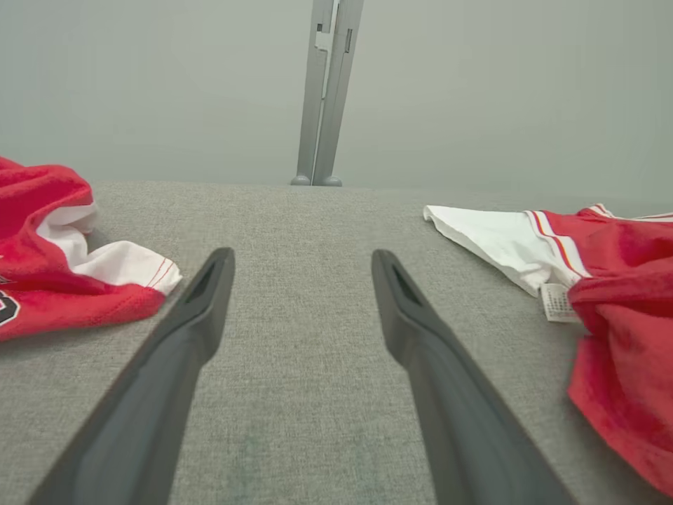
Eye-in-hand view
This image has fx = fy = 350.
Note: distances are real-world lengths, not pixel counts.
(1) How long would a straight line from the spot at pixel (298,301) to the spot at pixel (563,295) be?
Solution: 0.193m
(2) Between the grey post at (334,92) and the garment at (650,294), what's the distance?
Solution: 0.528m
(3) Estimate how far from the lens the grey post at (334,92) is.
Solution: 0.593m
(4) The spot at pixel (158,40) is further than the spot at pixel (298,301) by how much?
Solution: 0.262m
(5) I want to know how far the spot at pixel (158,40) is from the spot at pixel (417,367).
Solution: 0.608m
